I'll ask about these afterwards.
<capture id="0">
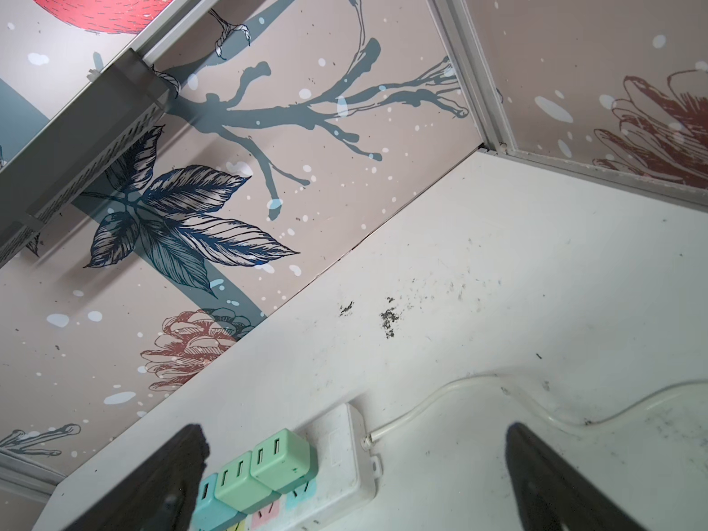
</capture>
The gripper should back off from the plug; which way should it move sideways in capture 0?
right
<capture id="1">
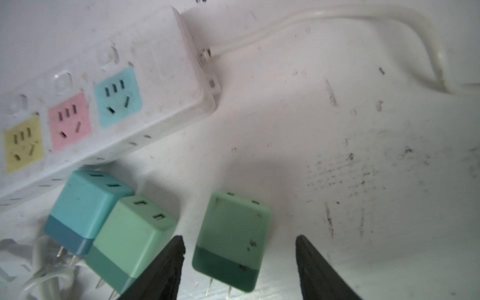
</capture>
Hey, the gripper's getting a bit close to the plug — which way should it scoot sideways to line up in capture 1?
left
